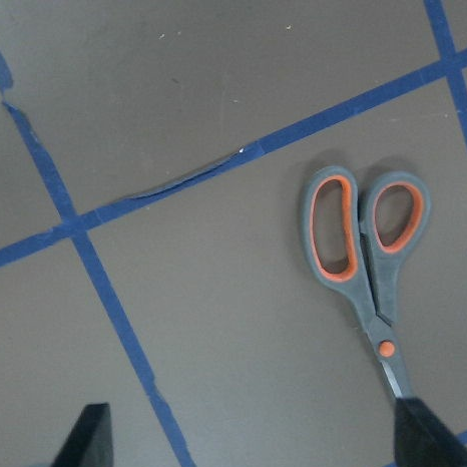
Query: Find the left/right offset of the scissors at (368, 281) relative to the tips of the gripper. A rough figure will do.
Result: Best guess: 8 centimetres to the right.
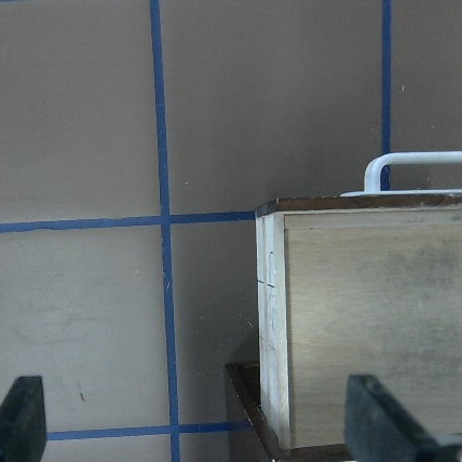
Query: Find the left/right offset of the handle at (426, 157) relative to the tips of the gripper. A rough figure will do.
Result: Best guess: 19 centimetres to the right.
